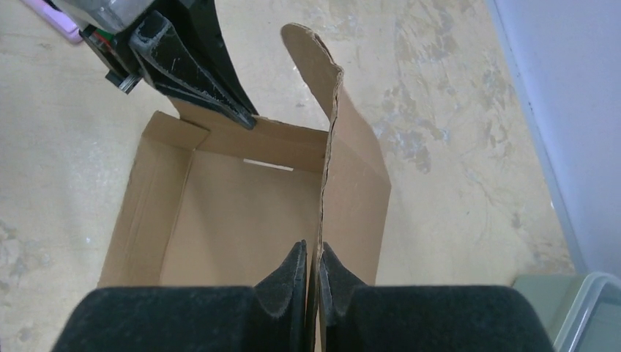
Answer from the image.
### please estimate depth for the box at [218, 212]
0.381 meters

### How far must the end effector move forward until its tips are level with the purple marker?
0.304 meters

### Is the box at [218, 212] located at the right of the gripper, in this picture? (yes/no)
no

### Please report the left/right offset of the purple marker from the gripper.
0.298 meters to the left

